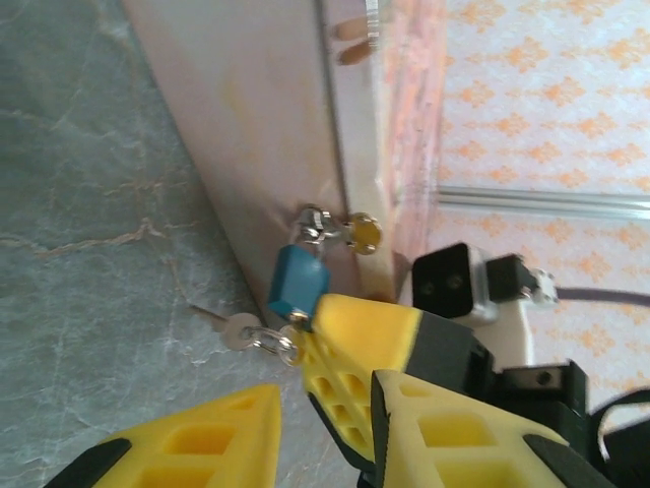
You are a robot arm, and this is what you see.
the desk seen at (x=81, y=254) distance from lens (centimeters): 12.8
the padlock seen at (x=298, y=285) camera range (centimeters): 14.4
the point at (x=401, y=250) distance to camera (centimeters): 19.3
the pink tin seen at (x=254, y=122) depth estimate (centimeters): 14.6
depth reading for the point at (x=392, y=402) (centimeters): 7.6
